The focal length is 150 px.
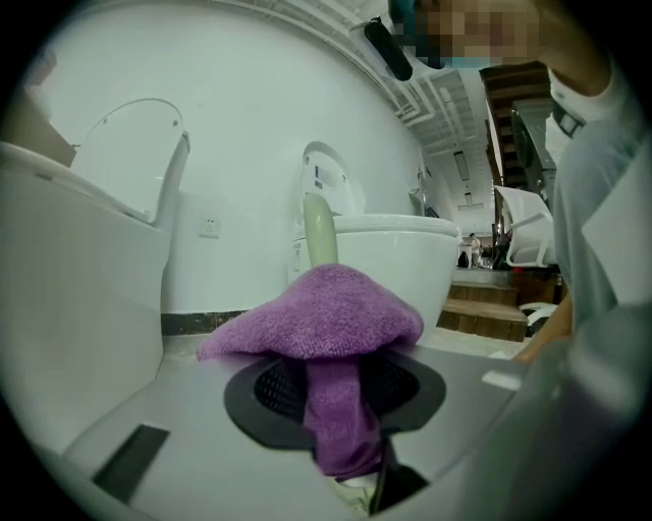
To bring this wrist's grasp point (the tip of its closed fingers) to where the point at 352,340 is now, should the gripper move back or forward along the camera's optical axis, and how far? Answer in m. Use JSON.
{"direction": "back", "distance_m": 0.053}

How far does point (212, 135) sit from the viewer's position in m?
0.484

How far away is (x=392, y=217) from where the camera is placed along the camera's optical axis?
1.089 ft

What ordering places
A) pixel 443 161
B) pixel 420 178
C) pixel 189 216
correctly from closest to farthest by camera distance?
pixel 189 216 < pixel 420 178 < pixel 443 161

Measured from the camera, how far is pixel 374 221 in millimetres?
352

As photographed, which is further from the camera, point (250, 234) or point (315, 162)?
point (315, 162)

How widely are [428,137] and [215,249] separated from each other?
11.568 feet

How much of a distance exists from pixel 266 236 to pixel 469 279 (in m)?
1.554

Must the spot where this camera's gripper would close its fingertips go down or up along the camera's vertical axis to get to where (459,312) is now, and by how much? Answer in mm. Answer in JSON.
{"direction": "down", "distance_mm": 212}

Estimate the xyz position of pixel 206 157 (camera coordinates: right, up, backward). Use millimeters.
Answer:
(-525, 447, -488)

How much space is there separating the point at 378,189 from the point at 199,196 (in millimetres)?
1267

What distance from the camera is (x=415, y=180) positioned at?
180.5cm

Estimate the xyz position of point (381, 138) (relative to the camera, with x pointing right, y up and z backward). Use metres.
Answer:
(0.558, 1.265, -1.306)

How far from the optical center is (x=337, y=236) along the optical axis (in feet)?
1.339

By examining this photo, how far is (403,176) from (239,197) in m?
1.767

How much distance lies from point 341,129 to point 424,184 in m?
1.180

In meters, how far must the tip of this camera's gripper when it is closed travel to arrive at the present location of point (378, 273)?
0.271

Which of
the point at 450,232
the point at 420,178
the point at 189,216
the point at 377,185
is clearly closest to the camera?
the point at 450,232

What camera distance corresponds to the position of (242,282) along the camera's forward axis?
62.4cm

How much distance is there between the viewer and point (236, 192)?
23.20 inches

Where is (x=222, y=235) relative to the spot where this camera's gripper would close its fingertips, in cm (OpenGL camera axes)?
(-44.7, 15.7, -45.6)

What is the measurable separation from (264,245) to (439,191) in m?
3.528

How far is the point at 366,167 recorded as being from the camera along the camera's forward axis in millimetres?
1133

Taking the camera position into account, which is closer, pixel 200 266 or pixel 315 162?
pixel 200 266

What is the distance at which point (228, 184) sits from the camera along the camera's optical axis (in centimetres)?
56.4

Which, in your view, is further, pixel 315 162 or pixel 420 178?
pixel 420 178

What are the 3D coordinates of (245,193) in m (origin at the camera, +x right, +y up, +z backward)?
(-0.372, 0.299, -0.612)
